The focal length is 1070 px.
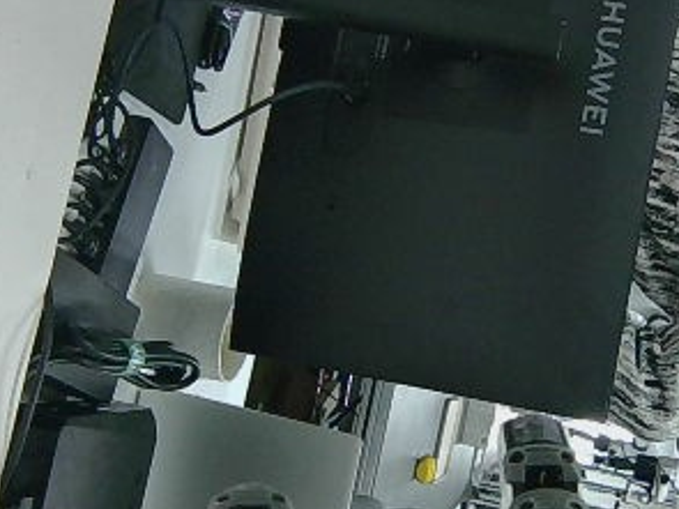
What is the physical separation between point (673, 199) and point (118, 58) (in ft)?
2.598

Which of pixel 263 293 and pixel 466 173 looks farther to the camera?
pixel 263 293

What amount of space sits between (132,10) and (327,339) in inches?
11.28

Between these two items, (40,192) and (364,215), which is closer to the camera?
(40,192)

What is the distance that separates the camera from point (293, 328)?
86.7 cm

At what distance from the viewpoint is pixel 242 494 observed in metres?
0.224

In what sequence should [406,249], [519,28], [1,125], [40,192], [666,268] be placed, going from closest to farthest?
[1,125], [40,192], [519,28], [406,249], [666,268]

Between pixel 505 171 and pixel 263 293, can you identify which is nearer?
pixel 505 171

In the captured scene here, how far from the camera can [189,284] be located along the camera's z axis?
96.3 cm

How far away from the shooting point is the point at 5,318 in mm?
615

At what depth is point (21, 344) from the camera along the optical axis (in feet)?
2.085

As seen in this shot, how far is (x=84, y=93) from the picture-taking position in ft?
2.117

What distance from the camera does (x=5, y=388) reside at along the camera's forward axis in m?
0.629

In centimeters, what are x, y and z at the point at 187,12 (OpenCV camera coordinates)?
(-12.5, -20.2, 92.0)

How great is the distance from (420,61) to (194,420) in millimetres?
371

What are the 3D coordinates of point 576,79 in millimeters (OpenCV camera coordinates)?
(179, -133, 796)

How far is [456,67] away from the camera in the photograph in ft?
2.734

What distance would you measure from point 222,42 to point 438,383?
15.41 inches

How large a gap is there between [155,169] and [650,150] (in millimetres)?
407

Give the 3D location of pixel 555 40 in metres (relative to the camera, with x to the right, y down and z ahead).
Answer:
(0.157, -0.155, 0.765)

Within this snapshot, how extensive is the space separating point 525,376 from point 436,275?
0.104 meters

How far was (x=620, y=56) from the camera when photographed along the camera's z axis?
2.583 feet

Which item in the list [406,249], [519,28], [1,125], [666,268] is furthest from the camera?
[666,268]
